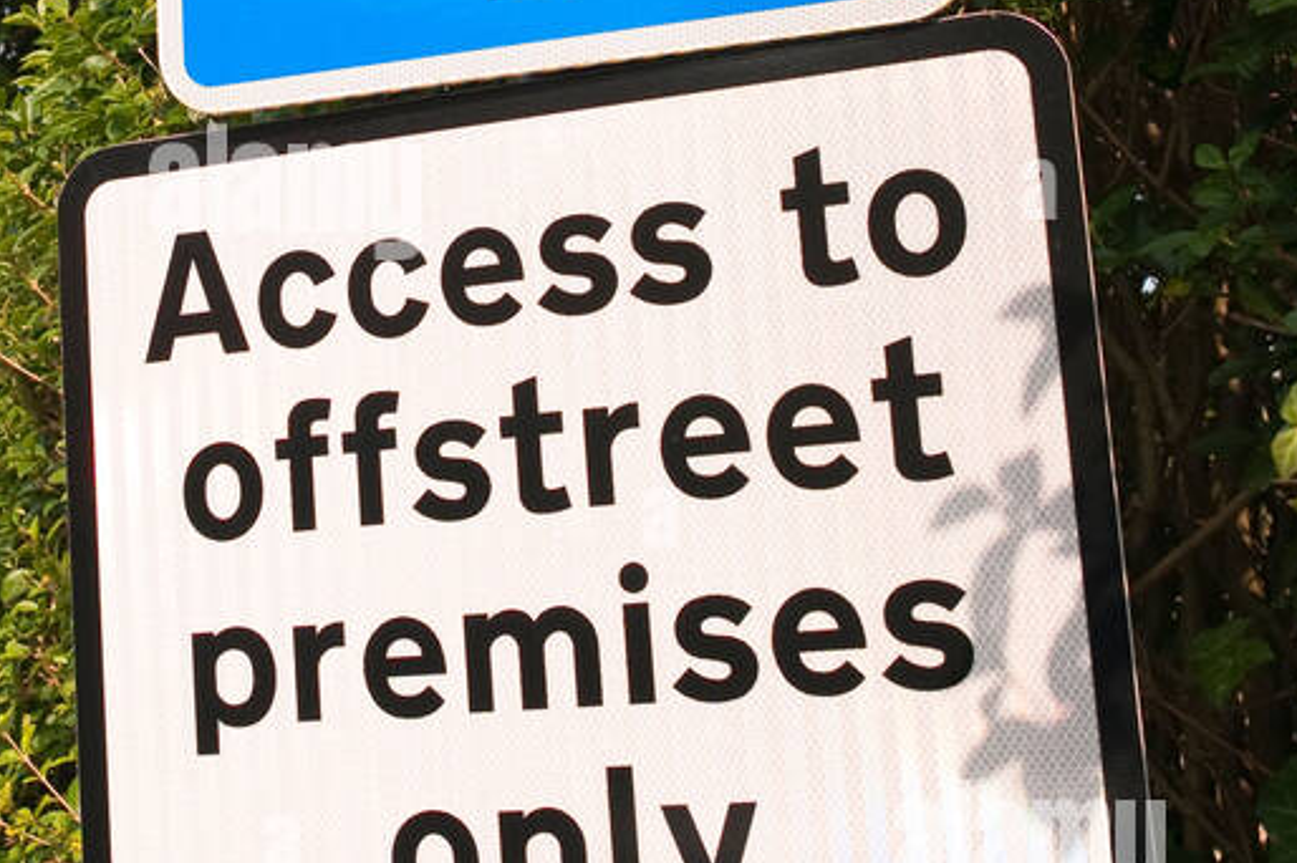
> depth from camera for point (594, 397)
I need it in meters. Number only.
1.59
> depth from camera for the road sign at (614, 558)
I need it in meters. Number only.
1.57
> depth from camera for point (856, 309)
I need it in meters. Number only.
1.55
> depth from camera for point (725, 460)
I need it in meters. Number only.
1.56
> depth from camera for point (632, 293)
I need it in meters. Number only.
1.60
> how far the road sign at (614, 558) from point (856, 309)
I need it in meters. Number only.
0.18
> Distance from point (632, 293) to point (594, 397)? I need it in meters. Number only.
0.06
